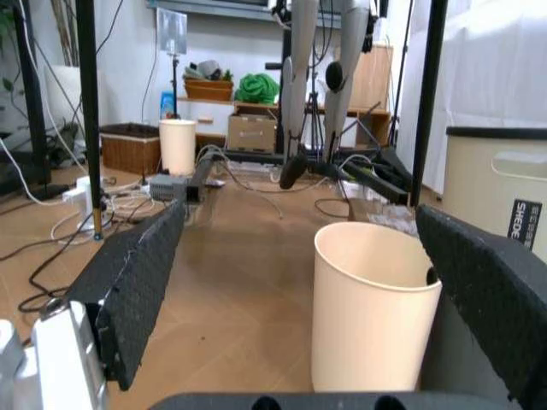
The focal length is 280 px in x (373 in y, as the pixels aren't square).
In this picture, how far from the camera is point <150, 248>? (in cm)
9.2

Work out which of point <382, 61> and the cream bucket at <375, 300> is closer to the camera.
cream bucket at <375, 300>

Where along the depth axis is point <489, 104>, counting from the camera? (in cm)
138.4

